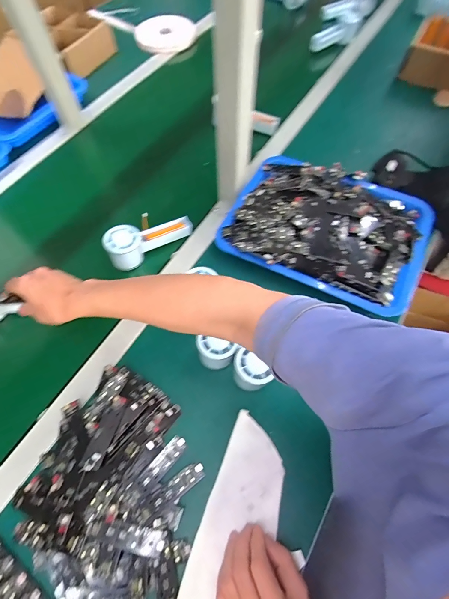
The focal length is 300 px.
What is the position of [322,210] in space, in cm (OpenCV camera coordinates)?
(16.1, -14.7, 49.9)

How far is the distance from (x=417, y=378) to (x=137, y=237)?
0.445 metres

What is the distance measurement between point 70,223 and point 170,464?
1.942ft

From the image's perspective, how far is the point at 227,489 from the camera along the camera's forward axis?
388mm

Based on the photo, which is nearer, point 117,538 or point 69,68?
point 117,538

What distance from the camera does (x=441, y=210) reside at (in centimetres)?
65.4

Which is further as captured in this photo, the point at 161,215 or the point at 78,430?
the point at 161,215

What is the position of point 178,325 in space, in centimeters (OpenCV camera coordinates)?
(-5.4, 3.0, 34.9)

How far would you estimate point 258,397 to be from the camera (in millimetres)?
434

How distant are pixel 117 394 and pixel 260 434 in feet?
0.691

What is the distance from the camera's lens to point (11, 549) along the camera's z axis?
36.1 cm

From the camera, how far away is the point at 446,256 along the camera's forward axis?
0.787 metres

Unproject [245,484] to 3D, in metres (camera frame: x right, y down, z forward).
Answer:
(0.028, 0.239, 0.391)

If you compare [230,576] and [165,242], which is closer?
[230,576]

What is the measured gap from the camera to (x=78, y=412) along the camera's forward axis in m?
0.421

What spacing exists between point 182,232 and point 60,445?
385 mm

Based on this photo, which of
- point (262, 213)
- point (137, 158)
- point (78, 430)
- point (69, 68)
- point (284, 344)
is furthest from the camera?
point (69, 68)

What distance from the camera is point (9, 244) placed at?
683mm

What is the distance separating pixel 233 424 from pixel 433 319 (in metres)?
0.780

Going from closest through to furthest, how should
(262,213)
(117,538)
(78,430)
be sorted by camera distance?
(117,538), (78,430), (262,213)

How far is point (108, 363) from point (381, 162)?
633 mm

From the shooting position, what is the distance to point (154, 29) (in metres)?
0.903

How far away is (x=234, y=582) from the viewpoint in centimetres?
31.6
